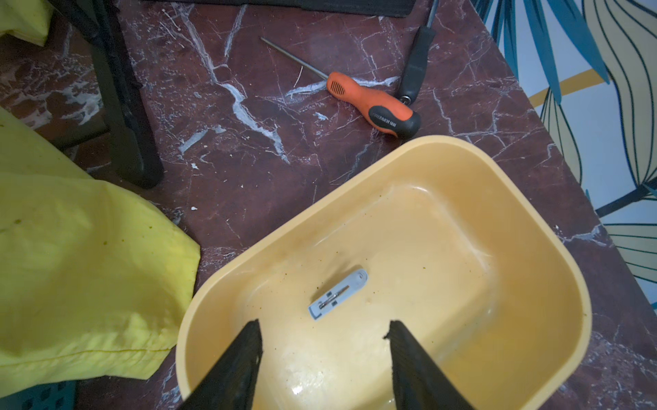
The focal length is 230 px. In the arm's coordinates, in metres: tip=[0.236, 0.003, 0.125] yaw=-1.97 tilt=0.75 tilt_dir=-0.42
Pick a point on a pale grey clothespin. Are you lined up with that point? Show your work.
Pale grey clothespin: pixel (337, 294)
Spot straight below the gripper: (322, 304)
Error right in the picture ~ 0.012 m
Error up in the picture ~ 0.007 m
Picture right, in the arm's axes = (cos(yaw), sin(yaw)) = (cos(-1.97), sin(-1.97)) = (-0.389, -0.921)
Picture up, in the arm's axes = (-sin(yaw), cos(yaw)) = (0.921, -0.389)
Move = error right * picture right + error up * picture up = 0.012 * (-0.389, -0.921) + 0.007 * (0.921, -0.389) = (0.002, -0.014) m
New position = tip + move = (0.236, 0.003) + (0.002, -0.014) = (0.238, -0.011) m
Distance to move = sqrt(0.002**2 + (-0.014)**2) = 0.014 m
Lined up (within 0.02 m)? 0.014 < 0.02, so yes
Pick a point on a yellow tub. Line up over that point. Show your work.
Yellow tub: pixel (555, 270)
Spot straight below the gripper: (322, 304)
Error right in the picture ~ 0.160 m
Error up in the picture ~ 0.025 m
Picture right, in the arm's axes = (cos(yaw), sin(yaw)) = (cos(-1.97), sin(-1.97)) = (-0.389, -0.921)
Picture up, in the arm's axes = (-sin(yaw), cos(yaw)) = (0.921, -0.389)
Move = error right * picture right + error up * picture up = 0.160 * (-0.389, -0.921) + 0.025 * (0.921, -0.389) = (-0.039, -0.157) m
New position = tip + move = (0.236, 0.003) + (-0.039, -0.157) = (0.197, -0.154) m
Distance to move = sqrt((-0.039)**2 + (-0.157)**2) = 0.162 m
Lined up before moving (within 0.02 m)? 0.162 >= 0.02, so no
